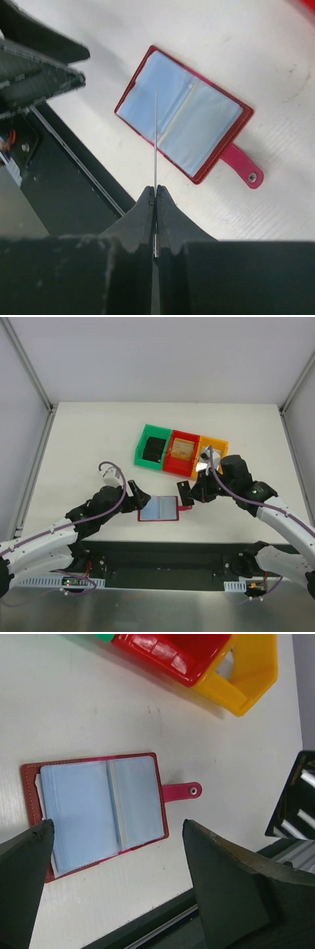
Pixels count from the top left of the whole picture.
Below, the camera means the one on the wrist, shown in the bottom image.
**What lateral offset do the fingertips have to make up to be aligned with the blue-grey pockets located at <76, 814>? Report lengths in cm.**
left: 4.0 cm

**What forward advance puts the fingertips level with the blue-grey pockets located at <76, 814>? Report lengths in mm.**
about 57 mm

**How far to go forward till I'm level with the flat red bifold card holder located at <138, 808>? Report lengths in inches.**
about 3.5 in

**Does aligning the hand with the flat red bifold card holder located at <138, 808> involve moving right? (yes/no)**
yes

